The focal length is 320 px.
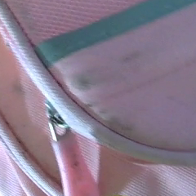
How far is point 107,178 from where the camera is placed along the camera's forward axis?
0.407ft

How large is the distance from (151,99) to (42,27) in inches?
1.81

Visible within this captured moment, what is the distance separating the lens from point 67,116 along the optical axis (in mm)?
104

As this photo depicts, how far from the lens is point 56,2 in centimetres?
11.7

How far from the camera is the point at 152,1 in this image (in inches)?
4.61

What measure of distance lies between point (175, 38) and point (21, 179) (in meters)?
0.084

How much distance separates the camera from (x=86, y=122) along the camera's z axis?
104 mm

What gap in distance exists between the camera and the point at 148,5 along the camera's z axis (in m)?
0.116

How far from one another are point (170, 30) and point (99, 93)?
3.3cm

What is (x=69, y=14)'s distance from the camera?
11.6cm

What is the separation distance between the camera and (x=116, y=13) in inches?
4.53

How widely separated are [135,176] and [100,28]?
57 mm

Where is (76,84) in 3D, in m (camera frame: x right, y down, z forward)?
(-0.007, -0.004, 0.105)

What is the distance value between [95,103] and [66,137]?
0.076 ft

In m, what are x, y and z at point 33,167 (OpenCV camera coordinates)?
(-0.026, 0.027, 0.124)

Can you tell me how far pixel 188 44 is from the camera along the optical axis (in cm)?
11.2

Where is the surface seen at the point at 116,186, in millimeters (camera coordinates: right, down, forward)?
(7, 34, 125)

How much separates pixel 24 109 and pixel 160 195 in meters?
0.062
